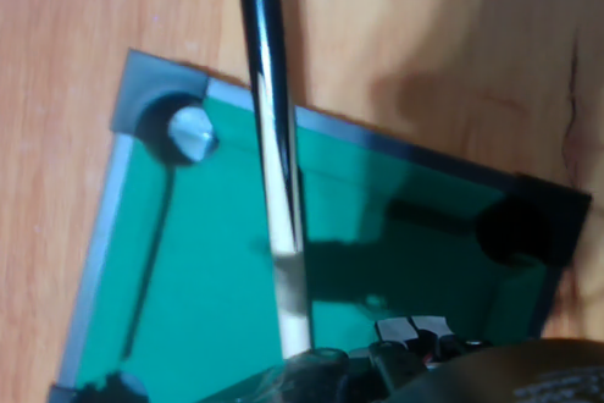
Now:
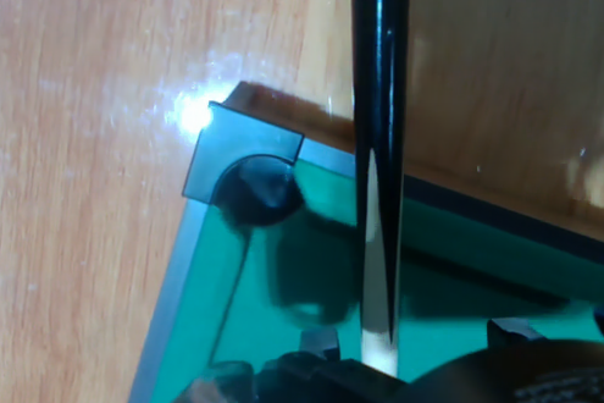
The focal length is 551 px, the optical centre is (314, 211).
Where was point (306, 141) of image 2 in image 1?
[212, 79]
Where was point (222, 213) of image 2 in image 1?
[147, 146]
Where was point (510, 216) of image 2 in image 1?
[390, 138]
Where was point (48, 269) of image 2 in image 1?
[4, 236]
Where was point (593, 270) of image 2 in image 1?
[466, 181]
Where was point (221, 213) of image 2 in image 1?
[146, 146]
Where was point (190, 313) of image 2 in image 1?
[121, 237]
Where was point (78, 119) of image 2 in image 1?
[31, 98]
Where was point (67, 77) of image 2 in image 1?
[21, 62]
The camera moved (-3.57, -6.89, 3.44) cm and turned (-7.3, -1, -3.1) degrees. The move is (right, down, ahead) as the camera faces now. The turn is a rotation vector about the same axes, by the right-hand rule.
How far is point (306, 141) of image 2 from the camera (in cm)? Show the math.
Same point in image 1: (212, 79)
Lens distortion: small
Corrected for the turn = (212, 79) rotated by (7.3, 1, 3.1) degrees = (227, -3)
Disparity in y = -3 - 141 = -144 px
Pixels from centre = -3 - 211 = -214 px
Depth = (focal length * move down - pixels from centre * move ahead) / disparity = (551 * (-6.89) - (-214) * 3.44) / (-144) = (-3796.39 - (-736.16)) / (-144) = -3060.23 / (-144) = 21.3 cm
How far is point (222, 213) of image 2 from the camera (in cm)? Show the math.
Same point in image 1: (147, 146)
Lens distortion: small
Corrected for the turn = (147, 146) rotated by (7.3, 1, 3.1) degrees = (159, 65)
Disparity in y = 65 - 213 = -148 px
Pixels from centre = 65 - 211 = -146 px
Depth = (focal length * move down - pixels from centre * move ahead) / disparity = (551 * (-6.89) - (-146) * 3.44) / (-148) = (-3796.39 - (-502.24)) / (-148) = -3294.15 / (-148) = 22.3 cm
